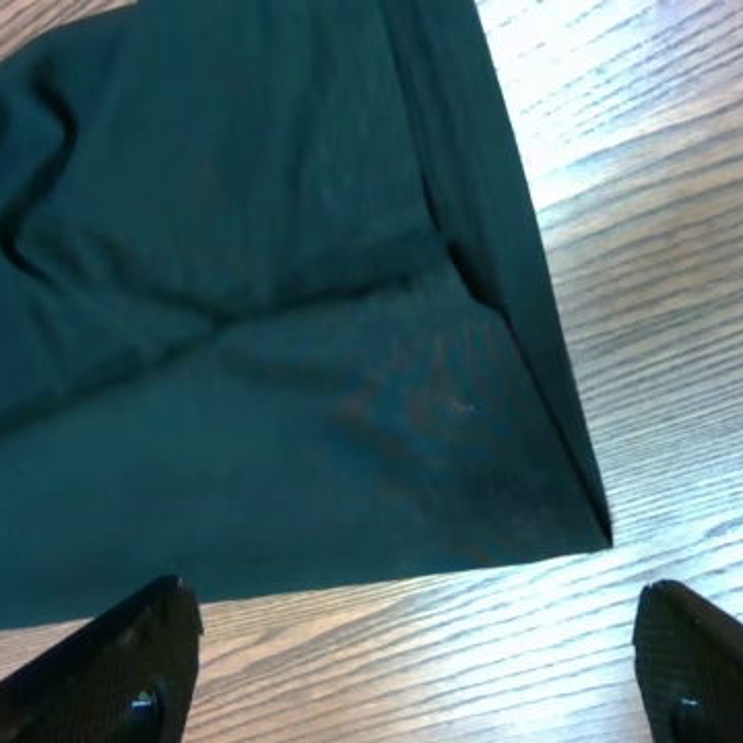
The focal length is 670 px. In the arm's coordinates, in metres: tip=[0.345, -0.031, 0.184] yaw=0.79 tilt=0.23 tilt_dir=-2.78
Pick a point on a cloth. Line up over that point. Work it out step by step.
Cloth: at (166, 343)
Going straight down, the gripper lands at: (518, 304)
Offset right in the image ~ -0.163 m
Offset up in the image ~ -0.027 m
Image right, in the arm's axes = (cos(yaw), sin(yaw)) = (cos(0.79), sin(0.79)) = (0.704, 0.710)
Image up, in the arm's axes = (-sin(yaw), cos(yaw)) = (-0.710, 0.704)
Move = offset right * image right + offset up * image up = -0.163 * (0.704, 0.710) + (-0.027) * (-0.710, 0.704) = (-0.096, -0.135) m
Goal = tip + move = (0.345, -0.031) + (-0.096, -0.135) = (0.249, -0.166) m
Length of the move = sqrt((-0.096)**2 + (-0.135)**2) = 0.166 m
Lined up before moving (within 0.02 m)? 0.166 >= 0.02, so no
